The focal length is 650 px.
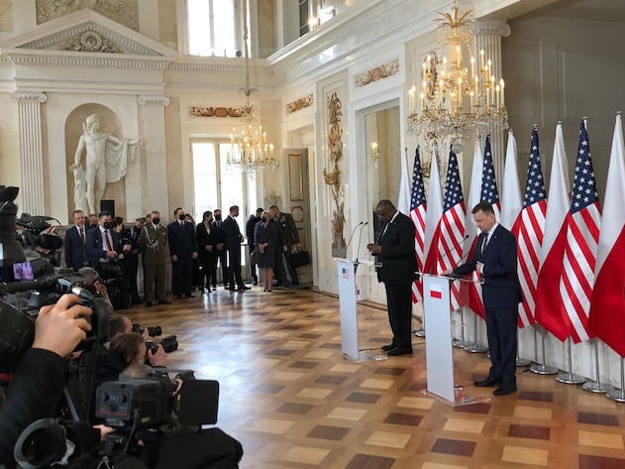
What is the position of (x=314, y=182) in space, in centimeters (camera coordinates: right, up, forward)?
(4, 101, 1289)

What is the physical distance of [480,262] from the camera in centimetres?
571

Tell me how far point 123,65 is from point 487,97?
7.96 metres

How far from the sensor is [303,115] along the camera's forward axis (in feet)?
41.1

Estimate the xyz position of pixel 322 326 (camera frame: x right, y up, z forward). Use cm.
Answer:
(13, -123, 871)

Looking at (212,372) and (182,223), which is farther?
(182,223)

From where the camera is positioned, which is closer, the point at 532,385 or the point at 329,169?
the point at 532,385

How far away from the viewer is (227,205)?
45.4 ft

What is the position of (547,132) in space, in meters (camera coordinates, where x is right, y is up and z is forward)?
(2.90, 1.26, 8.25)

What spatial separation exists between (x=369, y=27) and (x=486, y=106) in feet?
11.7

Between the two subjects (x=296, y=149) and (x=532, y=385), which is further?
(x=296, y=149)

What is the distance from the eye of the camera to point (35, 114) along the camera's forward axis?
11776 millimetres

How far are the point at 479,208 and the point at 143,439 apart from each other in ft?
15.6

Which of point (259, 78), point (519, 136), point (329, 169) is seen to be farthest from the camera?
point (259, 78)

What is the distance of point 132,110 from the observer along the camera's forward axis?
496 inches

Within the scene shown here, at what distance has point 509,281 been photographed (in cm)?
554

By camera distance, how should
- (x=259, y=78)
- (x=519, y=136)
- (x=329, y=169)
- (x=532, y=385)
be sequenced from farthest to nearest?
(x=259, y=78) → (x=329, y=169) → (x=519, y=136) → (x=532, y=385)

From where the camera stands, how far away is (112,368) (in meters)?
2.90

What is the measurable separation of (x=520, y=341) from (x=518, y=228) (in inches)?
46.0

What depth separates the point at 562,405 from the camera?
16.9 ft

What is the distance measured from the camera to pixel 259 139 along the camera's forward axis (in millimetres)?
12019

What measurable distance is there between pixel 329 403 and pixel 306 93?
802 cm

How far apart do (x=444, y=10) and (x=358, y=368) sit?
442 cm
